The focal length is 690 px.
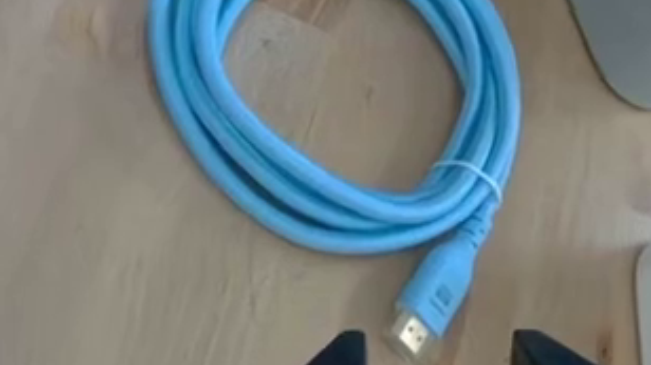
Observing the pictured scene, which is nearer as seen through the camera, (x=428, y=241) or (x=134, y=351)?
(x=134, y=351)

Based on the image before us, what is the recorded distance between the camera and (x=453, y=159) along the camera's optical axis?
241 mm

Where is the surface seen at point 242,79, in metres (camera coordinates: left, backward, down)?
(0.027, -0.239, -0.034)

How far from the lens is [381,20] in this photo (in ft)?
0.888

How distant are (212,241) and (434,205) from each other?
0.072 m

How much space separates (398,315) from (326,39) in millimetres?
105

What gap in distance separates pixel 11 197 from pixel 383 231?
0.355 feet

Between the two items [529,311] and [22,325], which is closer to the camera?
[22,325]

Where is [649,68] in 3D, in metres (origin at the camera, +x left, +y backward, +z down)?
(-0.137, -0.285, -0.048)

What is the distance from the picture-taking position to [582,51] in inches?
12.09

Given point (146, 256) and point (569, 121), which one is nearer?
point (146, 256)

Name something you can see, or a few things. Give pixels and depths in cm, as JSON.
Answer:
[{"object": "light blue coil", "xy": [332, 77], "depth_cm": 25.2}]

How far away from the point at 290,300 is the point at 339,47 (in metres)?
0.098

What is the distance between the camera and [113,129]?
214mm

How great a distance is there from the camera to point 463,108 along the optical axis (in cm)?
25.5

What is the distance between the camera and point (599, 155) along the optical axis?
0.939 feet

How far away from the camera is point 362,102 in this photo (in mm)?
252

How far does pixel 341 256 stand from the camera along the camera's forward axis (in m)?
0.225
